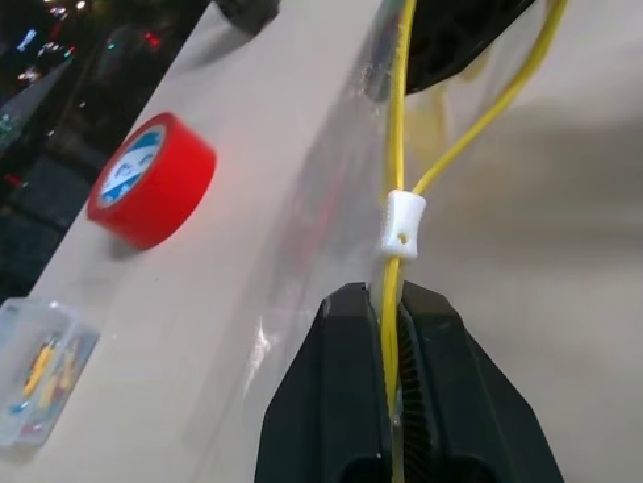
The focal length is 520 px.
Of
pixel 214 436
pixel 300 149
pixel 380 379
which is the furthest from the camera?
pixel 300 149

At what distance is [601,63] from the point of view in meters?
0.21

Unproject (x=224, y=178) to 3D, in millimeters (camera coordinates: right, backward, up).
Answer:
(-75, -401, 48)

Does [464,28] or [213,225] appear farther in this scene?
[213,225]

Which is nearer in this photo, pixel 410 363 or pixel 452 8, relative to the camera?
pixel 410 363

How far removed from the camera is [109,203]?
1.326ft

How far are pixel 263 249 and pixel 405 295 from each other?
0.23 metres

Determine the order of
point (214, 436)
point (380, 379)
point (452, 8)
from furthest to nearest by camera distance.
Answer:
point (214, 436), point (452, 8), point (380, 379)

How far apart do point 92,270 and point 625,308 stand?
0.44m

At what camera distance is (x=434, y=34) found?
0.431ft

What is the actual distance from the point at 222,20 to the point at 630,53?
1.734 ft

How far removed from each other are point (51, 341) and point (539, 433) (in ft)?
1.39

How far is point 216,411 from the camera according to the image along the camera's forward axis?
0.834 feet

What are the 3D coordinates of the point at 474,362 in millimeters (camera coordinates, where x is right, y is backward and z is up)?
(21, -69, -16)

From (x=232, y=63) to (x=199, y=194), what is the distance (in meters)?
0.19

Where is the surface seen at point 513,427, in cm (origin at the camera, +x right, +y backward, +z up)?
(2.3, -6.2, -2.3)

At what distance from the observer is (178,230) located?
40.3 cm

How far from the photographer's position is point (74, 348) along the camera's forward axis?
38.0 cm

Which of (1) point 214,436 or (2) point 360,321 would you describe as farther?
(1) point 214,436

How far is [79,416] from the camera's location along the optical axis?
346 millimetres

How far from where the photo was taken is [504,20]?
12.4 centimetres

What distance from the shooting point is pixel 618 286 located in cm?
15.9

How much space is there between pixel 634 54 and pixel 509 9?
116 mm
